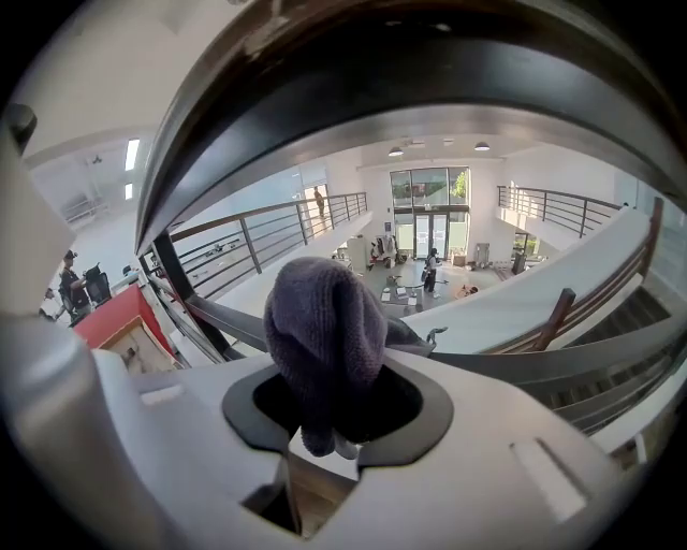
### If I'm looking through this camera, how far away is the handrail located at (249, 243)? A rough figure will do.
189 centimetres

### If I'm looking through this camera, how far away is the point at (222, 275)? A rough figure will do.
166 centimetres

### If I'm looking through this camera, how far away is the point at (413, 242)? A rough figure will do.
688 centimetres

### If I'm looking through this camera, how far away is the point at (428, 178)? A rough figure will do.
549 centimetres

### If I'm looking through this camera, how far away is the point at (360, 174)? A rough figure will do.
619 centimetres

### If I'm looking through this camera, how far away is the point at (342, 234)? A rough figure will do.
411 centimetres

